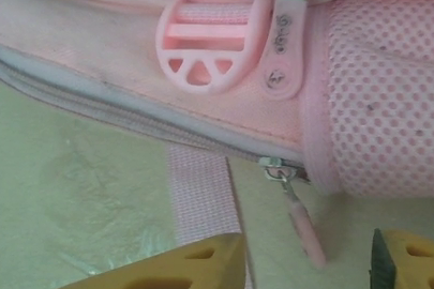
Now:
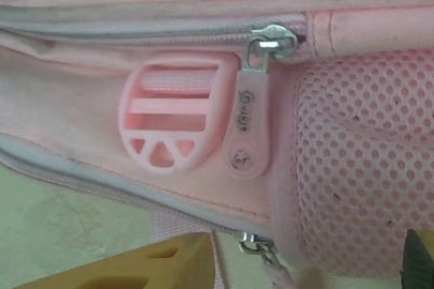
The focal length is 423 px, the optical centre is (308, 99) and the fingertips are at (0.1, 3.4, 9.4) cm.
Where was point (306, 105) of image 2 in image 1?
[337, 35]
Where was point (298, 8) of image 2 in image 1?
out of view
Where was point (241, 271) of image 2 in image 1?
[257, 202]
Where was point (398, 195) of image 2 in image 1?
[427, 106]
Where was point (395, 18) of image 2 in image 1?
out of view
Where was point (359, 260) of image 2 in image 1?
[389, 170]
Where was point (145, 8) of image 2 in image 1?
out of view
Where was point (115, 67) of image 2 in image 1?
[147, 4]
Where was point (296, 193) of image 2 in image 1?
[327, 112]
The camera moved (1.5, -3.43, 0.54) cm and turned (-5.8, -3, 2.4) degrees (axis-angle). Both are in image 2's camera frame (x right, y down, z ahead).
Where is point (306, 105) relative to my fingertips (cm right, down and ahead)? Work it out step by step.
Match in image 1: (337, 35)
Lens distortion: small
Corrected for the turn = (337, 35) rotated by (5.8, 3, -2.4) degrees = (357, -12)
Shift in y = -12 - 105 = -117 px
Pixels from centre = -12 - 99 = -111 px
Depth = (focal length × move down - pixels from centre × move ahead) / shift = (423 × (-3.43) - (-111) × 0.54) / (-117) = (-1450.89 - (-59.94)) / (-117) = -1390.95 / (-117) = 11.9 cm
Right of the camera = (x - centre x) × depth / focal length = (306 - 308) × 11.9 / 423 = -0.1 cm
Down from the camera = (y - centre y) × depth / focal length = (105 - 99) × 11.9 / 423 = 0.2 cm
Offset = (right, down, depth) - fingertips = (-0.1, 0.2, 11.9) - (0.1, 3.4, 9.4) = (-0.2, -3.2, 2.5) cm
Between the fingers? no
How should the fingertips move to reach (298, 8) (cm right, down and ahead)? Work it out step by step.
Match in image 1: out of view, so can't triangulate
Depth ≈ 11.6 cm
Right of the camera = (x - centre x) × depth / focal length = (298 - 308) × 11.6 / 423 = -0.3 cm
Down from the camera = (y - centre y) × depth / focal length = (8 - 99) × 11.6 / 423 = -2.5 cm
Offset = (right, down, depth) - fingertips = (-0.3, -2.5, 11.6) - (0.1, 3.4, 9.4) = (-0.4, -5.9, 2.2) cm
Between the fingers? no
